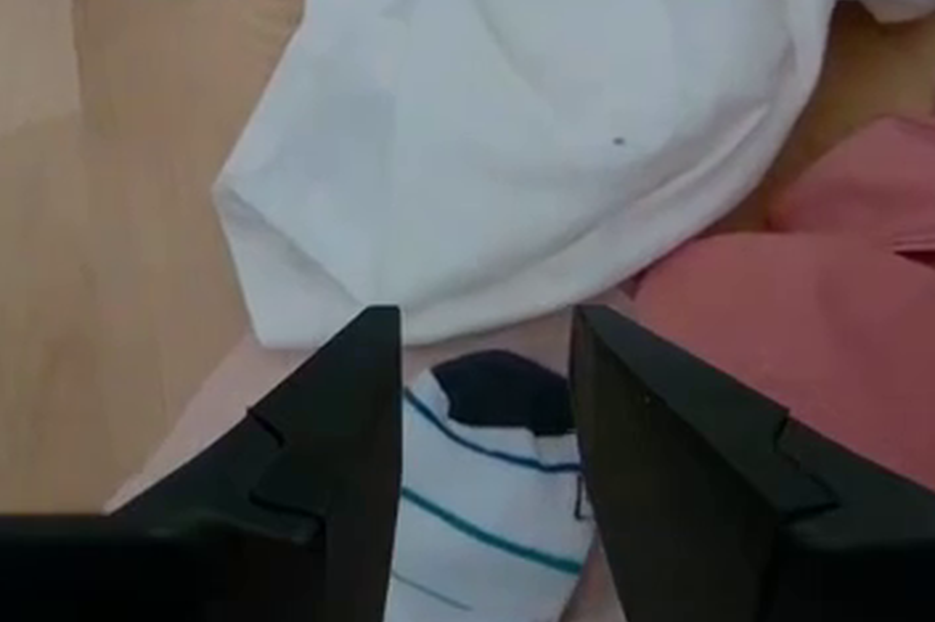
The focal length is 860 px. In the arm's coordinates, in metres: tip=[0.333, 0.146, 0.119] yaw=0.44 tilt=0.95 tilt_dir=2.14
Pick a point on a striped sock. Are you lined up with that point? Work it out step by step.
Striped sock: at (464, 509)
Where the gripper would land, going straight down: (536, 516)
Error right in the image ~ -0.016 m
Error up in the image ~ 0.001 m
Image right, in the arm's axes = (cos(yaw), sin(yaw)) = (cos(0.44), sin(0.44)) = (0.905, 0.426)
Image up, in the arm's axes = (-sin(yaw), cos(yaw)) = (-0.426, 0.905)
Move = error right * image right + error up * image up = -0.016 * (0.905, 0.426) + 0.001 * (-0.426, 0.905) = (-0.015, -0.006) m
Target = tip + move = (0.333, 0.146) + (-0.015, -0.006) = (0.318, 0.140) m
Length of the move = sqrt((-0.015)**2 + (-0.006)**2) = 0.016 m
Lined up (within 0.02 m)? 0.016 < 0.02, so yes
